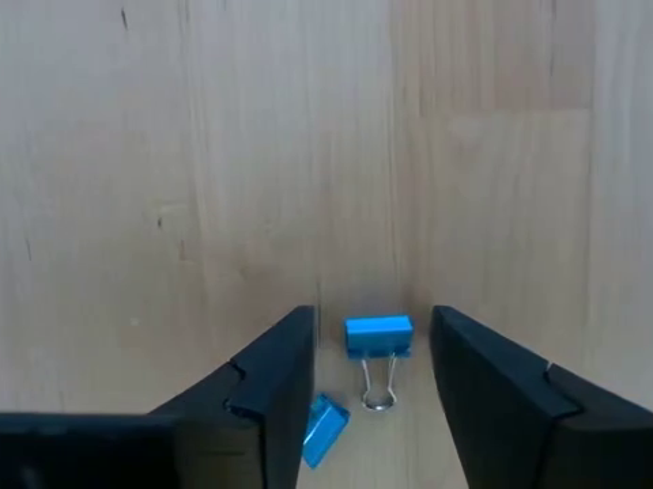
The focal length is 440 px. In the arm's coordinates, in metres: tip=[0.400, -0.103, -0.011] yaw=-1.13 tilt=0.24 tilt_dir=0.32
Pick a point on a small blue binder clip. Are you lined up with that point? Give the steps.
Small blue binder clip: at (378, 337)
Going straight down, the gripper lands at: (361, 325)
Error right in the image: about 0.004 m
Error up in the image: about -0.002 m
Image right, in the arm's axes = (cos(yaw), sin(yaw)) = (cos(-1.13), sin(-1.13)) = (0.427, -0.904)
Image up, in the arm's axes = (-sin(yaw), cos(yaw)) = (0.904, 0.427)
Move = error right * image right + error up * image up = 0.004 * (0.427, -0.904) + (-0.002) * (0.904, 0.427) = (0.000, -0.004) m
Target = tip + move = (0.400, -0.103) + (0.000, -0.004) = (0.400, -0.107) m
Distance to move = sqrt(0.000^2 + (-0.004)^2) = 0.004 m
Lined up (within 0.02 m)? 0.004 < 0.02, so yes
